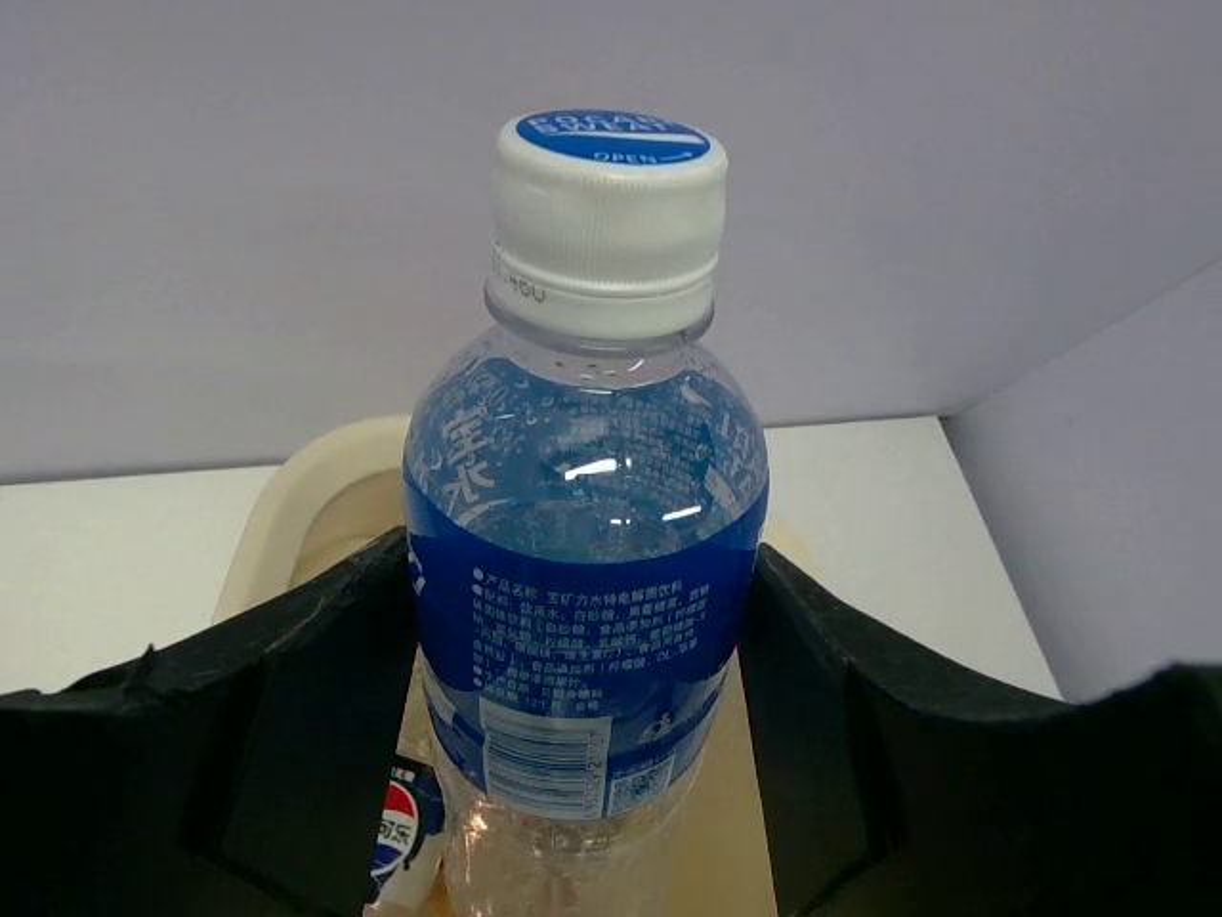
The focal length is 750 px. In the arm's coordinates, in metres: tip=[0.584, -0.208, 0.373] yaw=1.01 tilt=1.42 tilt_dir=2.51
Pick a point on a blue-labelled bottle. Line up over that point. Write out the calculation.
Blue-labelled bottle: at (587, 459)
Spot straight below the gripper: (580, 549)
Error right in the image ≈ -0.017 m
Error up in the image ≈ -0.006 m, after correcting for the viewing angle (in raw pixels, the point is above the landing spot)
Image right, in the arm's axes = (cos(yaw), sin(yaw)) = (cos(1.01), sin(1.01)) = (0.532, 0.847)
Image up, in the arm's axes = (-sin(yaw), cos(yaw)) = (-0.847, 0.532)
Move = error right × image right + error up × image up = -0.017 × (0.532, 0.847) + (-0.006) × (-0.847, 0.532) = (-0.004, -0.018) m
Goal = tip + move = (0.584, -0.208) + (-0.004, -0.018) = (0.580, -0.226) m
Distance to move = √((-0.004)² + (-0.018)²) = 0.018 m
Lined up before moving (within 0.02 m)? 0.018 < 0.02, so yes
